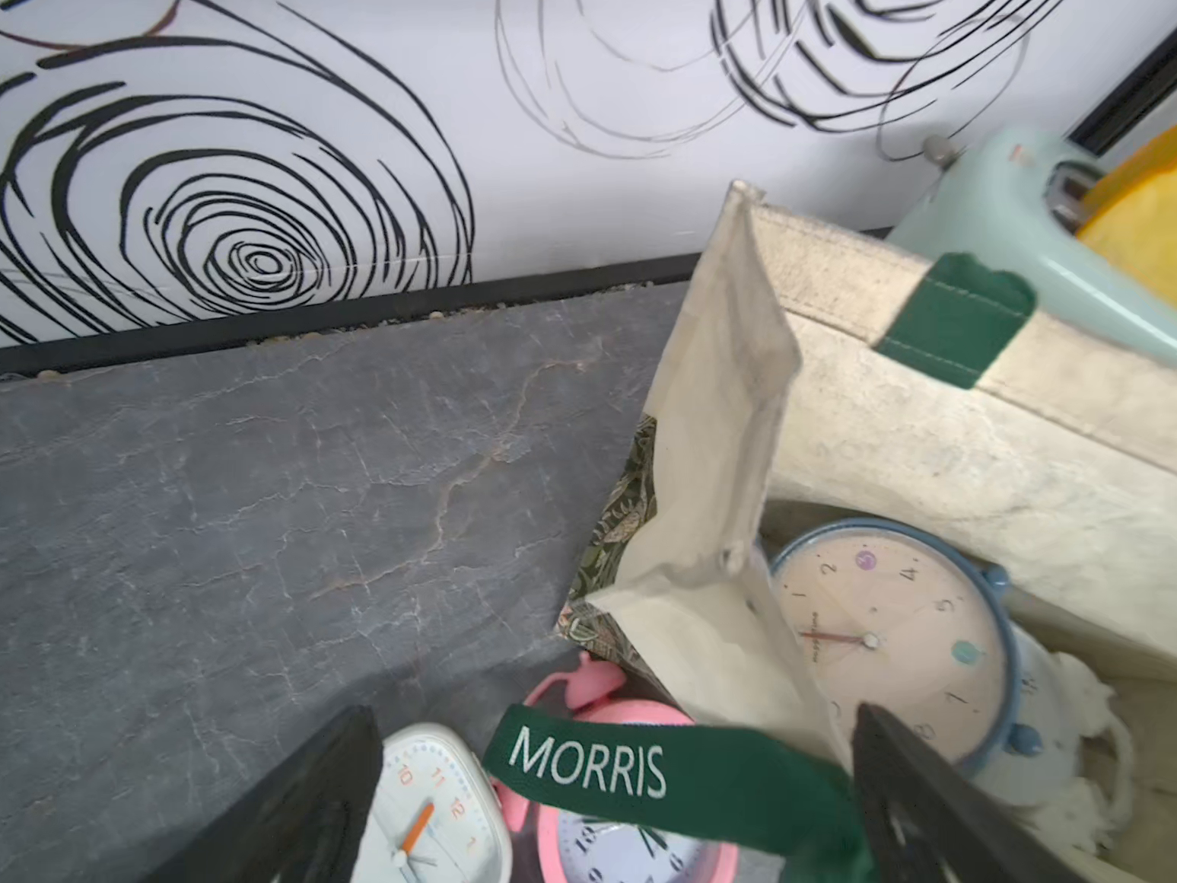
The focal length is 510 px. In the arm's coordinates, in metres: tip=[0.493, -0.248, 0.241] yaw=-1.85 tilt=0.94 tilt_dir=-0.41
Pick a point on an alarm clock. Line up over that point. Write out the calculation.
Alarm clock: pixel (892, 608)
Spot straight below the gripper: (546, 709)
Offset right in the image: about 0.172 m
Offset up in the image: about 0.044 m
Image right, in the arm's axes = (cos(yaw), sin(yaw)) = (cos(-1.85), sin(-1.85)) = (-0.276, -0.961)
Image up, in the arm's axes = (-sin(yaw), cos(yaw)) = (0.961, -0.276)
Move = offset right * image right + offset up * image up = 0.172 * (-0.276, -0.961) + 0.044 * (0.961, -0.276) = (-0.005, -0.177) m
Target = tip + move = (0.493, -0.248) + (-0.005, -0.177) = (0.488, -0.425) m
Length of the move = sqrt((-0.005)^2 + (-0.177)^2) = 0.177 m
Lined up already (within 0.02 m)? 0.177 >= 0.02, so no
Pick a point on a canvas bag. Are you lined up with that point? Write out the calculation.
Canvas bag: pixel (857, 383)
Spot straight below the gripper: (546, 709)
Offset right in the image: about 0.110 m
Offset up in the image: about 0.113 m
Image right, in the arm's axes = (cos(yaw), sin(yaw)) = (cos(-1.85), sin(-1.85)) = (-0.276, -0.961)
Image up, in the arm's axes = (-sin(yaw), cos(yaw)) = (0.961, -0.276)
Move = offset right * image right + offset up * image up = 0.110 * (-0.276, -0.961) + 0.113 * (0.961, -0.276) = (0.078, -0.137) m
Target = tip + move = (0.493, -0.248) + (0.078, -0.137) = (0.571, -0.385) m
Length of the move = sqrt(0.078^2 + (-0.137)^2) = 0.158 m
Lined up (within 0.02 m)? 0.158 >= 0.02, so no
